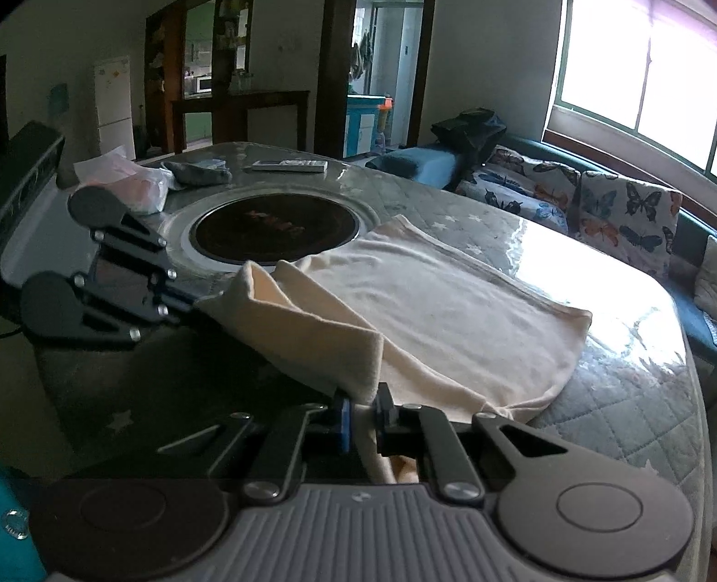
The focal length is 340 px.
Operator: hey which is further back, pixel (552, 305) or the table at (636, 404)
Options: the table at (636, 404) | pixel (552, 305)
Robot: pixel (552, 305)
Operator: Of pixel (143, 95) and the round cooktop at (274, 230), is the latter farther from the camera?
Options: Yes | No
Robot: No
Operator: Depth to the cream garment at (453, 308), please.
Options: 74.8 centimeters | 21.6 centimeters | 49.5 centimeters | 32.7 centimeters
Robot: 32.7 centimeters
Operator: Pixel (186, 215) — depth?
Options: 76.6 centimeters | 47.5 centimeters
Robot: 47.5 centimeters
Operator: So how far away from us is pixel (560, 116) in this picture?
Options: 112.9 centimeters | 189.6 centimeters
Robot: 189.6 centimeters
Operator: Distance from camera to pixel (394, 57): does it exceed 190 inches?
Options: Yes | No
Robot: No
